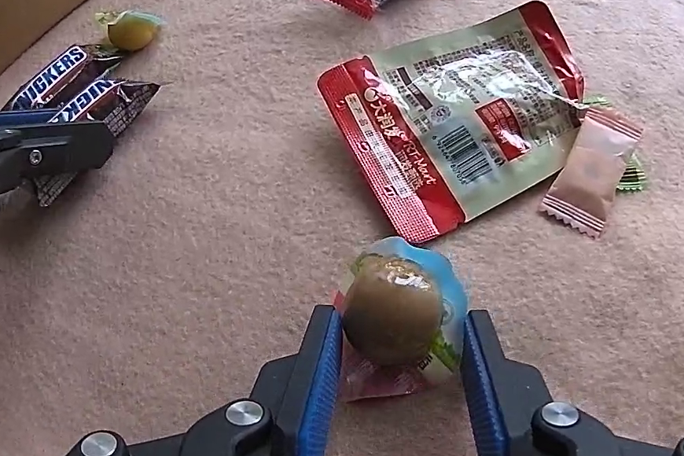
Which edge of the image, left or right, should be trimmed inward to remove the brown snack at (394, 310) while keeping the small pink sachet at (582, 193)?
left
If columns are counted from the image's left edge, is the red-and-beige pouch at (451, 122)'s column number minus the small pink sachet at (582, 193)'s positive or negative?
negative
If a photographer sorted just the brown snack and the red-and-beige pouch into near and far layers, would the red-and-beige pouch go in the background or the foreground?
the background
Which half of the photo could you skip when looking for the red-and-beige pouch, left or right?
left
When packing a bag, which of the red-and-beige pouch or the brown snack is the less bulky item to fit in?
the brown snack
